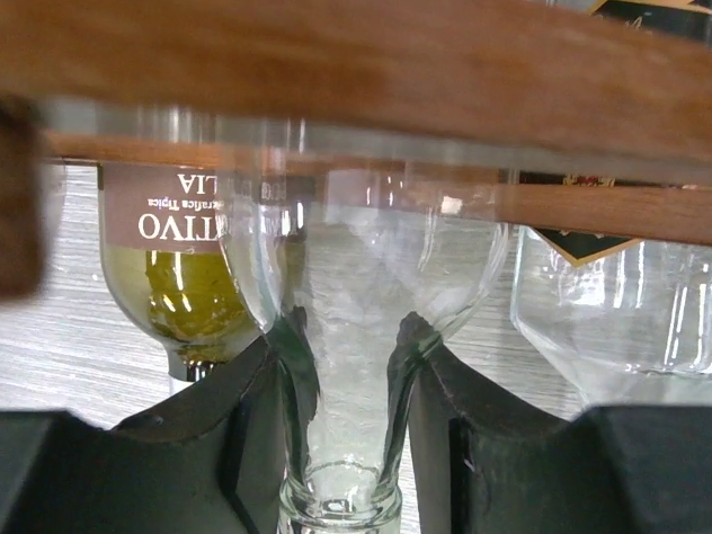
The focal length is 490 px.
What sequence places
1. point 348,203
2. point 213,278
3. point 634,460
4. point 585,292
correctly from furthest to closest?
point 213,278, point 585,292, point 348,203, point 634,460

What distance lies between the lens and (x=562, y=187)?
0.093m

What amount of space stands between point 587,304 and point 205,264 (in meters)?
0.113

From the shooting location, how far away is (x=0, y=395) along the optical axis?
0.346 m

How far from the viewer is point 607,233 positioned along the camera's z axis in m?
0.089

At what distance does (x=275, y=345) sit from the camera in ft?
0.356

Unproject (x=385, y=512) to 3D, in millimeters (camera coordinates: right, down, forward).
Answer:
(7, 58, 115)

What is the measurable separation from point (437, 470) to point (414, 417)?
29 mm

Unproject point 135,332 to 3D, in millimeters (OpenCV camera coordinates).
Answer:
(-137, 41, 301)

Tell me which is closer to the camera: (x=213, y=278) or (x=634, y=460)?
(x=634, y=460)

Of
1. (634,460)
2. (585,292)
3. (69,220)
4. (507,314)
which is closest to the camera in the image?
(634,460)

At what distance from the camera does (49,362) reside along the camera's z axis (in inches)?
12.87

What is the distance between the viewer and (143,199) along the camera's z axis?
0.485ft

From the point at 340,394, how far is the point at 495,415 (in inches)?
1.61

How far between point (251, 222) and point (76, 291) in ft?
0.854

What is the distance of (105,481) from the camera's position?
4.3 centimetres

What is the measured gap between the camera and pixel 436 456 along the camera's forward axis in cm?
8.5

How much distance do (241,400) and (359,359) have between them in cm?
3.1

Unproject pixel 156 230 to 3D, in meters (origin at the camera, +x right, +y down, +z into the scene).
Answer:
(-0.061, -0.011, 0.150)

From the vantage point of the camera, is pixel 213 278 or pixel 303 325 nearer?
pixel 303 325

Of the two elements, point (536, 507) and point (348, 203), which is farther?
point (348, 203)

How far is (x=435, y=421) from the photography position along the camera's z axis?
88 millimetres
